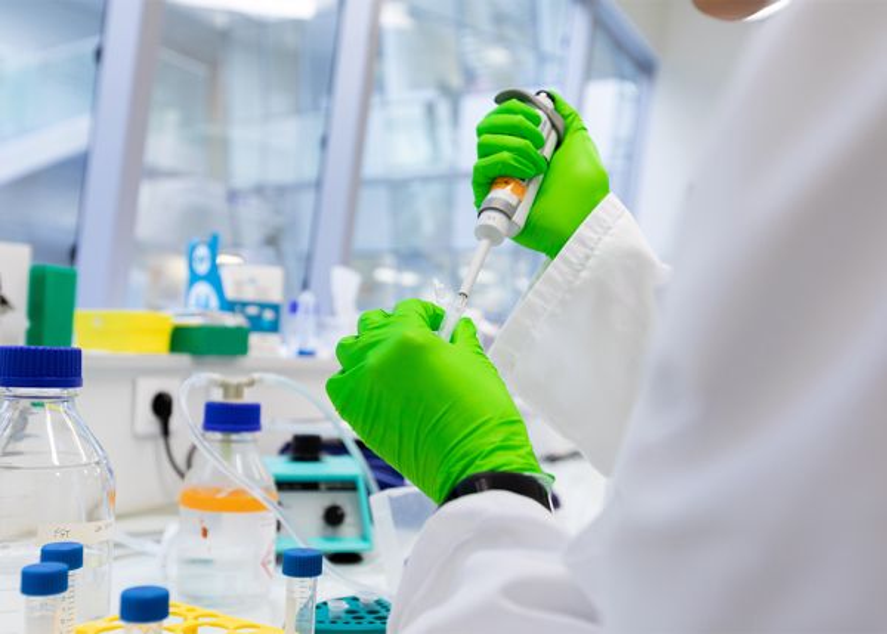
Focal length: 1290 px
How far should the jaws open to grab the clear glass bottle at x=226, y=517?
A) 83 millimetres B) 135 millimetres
A
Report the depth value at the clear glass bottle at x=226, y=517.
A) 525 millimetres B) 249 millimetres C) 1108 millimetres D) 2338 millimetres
C
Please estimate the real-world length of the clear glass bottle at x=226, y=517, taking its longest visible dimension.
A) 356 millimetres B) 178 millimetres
B
